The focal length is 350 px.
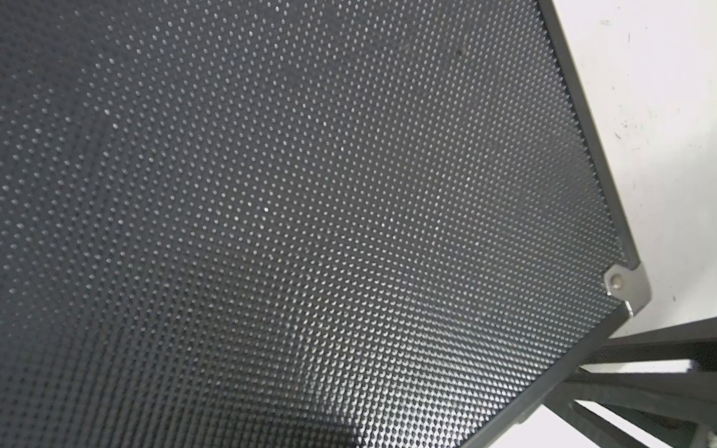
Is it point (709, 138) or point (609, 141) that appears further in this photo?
point (709, 138)

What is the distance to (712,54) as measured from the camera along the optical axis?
0.880ft

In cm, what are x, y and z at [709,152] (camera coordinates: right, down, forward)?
(23.3, -4.4, 26.3)

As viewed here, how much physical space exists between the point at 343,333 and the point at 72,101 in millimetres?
83

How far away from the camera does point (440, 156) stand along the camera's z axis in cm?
11.3

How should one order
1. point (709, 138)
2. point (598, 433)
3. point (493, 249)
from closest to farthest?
1. point (493, 249)
2. point (598, 433)
3. point (709, 138)

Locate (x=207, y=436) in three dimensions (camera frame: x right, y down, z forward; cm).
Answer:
(-3.9, 5.1, 8.3)

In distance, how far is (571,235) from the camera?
136 millimetres

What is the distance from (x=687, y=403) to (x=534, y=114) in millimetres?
111

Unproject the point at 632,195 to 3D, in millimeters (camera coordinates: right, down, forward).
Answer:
(163, -15, 229)

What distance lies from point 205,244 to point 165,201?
0.01m

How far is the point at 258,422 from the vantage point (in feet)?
0.29

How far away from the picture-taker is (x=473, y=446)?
0.367ft

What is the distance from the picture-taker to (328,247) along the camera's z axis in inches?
3.75

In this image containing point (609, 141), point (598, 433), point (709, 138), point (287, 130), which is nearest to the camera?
point (287, 130)

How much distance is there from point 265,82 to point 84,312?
6.7 centimetres

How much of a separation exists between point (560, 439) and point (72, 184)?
0.24 metres

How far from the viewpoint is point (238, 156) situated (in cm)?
8.6

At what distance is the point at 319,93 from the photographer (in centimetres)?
9.7

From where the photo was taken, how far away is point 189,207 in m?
0.08

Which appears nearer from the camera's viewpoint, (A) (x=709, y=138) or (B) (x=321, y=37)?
(B) (x=321, y=37)

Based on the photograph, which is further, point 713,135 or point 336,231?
point 713,135

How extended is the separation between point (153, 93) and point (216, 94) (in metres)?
0.01
